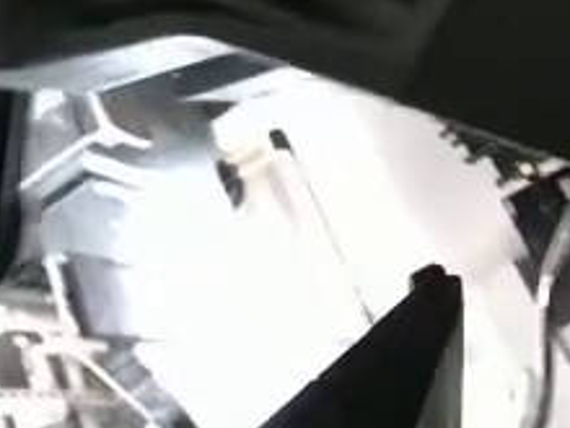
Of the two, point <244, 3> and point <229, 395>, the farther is point <229, 395>.
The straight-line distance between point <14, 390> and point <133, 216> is 1.04 m.
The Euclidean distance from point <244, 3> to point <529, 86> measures 0.03 m.
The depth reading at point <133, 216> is 4.00 m.
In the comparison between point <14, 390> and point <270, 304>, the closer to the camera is point <14, 390>.
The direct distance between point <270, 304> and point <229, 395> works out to 0.42 m.
